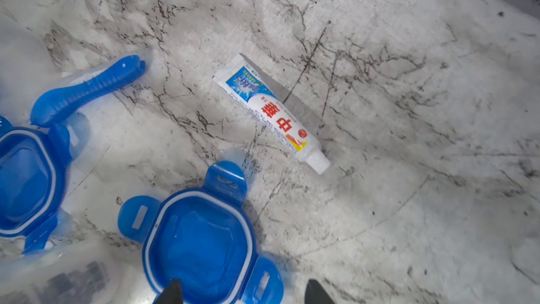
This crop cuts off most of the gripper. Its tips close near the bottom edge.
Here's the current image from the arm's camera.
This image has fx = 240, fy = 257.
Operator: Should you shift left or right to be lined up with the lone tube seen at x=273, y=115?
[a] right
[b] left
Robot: [a]
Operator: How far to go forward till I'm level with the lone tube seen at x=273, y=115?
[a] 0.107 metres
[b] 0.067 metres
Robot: [a]
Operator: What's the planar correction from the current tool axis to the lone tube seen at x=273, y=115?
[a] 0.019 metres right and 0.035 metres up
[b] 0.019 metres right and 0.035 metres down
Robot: [a]
